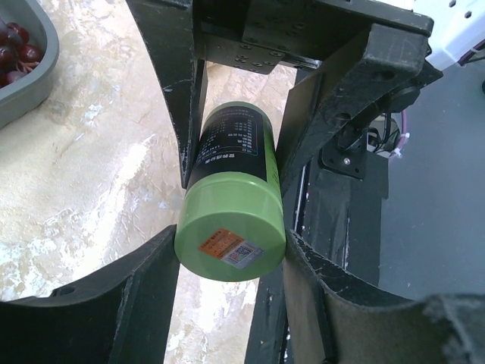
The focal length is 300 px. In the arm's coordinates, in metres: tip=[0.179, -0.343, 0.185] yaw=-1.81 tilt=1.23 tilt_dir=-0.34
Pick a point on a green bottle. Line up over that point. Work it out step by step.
Green bottle: at (229, 236)
Spot straight below the gripper: (231, 233)
Error right in the image ≈ -0.007 m
Error up in the image ≈ -0.007 m
Image right, in the arm's axes = (cos(yaw), sin(yaw)) = (cos(-1.81), sin(-1.81)) = (-0.237, -0.972)
Image up, in the arm's axes = (-sin(yaw), cos(yaw)) = (0.972, -0.237)
Move = error right × image right + error up × image up = -0.007 × (-0.237, -0.972) + (-0.007) × (0.972, -0.237) = (-0.005, 0.008) m
New position = tip + move = (0.179, -0.343) + (-0.005, 0.008) = (0.174, -0.335) m
Length of the move = √((-0.005)² + 0.008²) = 0.009 m
Already lined up (within 0.02 m)? 0.009 < 0.02, so yes
